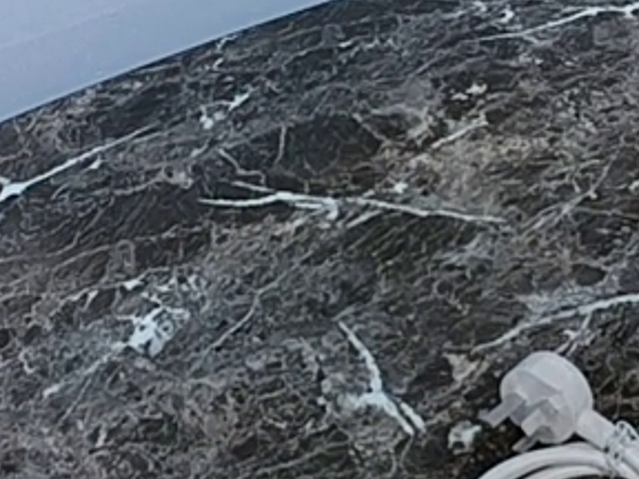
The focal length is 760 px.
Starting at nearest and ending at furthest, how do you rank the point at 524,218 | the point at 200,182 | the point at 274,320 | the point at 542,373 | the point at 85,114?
the point at 542,373
the point at 274,320
the point at 524,218
the point at 200,182
the point at 85,114

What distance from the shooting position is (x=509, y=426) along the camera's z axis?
0.309 meters

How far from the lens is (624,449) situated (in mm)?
271

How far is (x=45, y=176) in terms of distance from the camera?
18.40 inches

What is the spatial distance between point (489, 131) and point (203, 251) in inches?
7.31

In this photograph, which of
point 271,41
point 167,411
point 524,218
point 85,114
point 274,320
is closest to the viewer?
point 167,411

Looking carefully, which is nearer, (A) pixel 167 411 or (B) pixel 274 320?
(A) pixel 167 411

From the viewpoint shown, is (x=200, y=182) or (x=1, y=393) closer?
(x=1, y=393)

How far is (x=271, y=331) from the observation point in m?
0.362

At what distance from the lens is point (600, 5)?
554mm

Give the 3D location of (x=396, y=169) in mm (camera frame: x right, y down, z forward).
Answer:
(44, -40, 436)

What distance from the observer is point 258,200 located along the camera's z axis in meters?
0.429

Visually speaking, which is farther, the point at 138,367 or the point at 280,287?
the point at 280,287

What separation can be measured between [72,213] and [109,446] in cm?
16.4

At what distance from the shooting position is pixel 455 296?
0.364 metres

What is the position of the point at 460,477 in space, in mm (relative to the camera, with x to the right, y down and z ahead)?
(55, 97, 295)

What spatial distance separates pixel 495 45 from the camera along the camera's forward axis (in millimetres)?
524

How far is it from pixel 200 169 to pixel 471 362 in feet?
0.681

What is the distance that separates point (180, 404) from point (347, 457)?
80mm

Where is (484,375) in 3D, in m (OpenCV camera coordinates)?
(0.072, 0.061, 0.329)

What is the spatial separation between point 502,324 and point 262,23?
0.337 m

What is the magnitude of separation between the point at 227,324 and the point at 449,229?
0.411 ft

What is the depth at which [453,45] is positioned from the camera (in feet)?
1.737
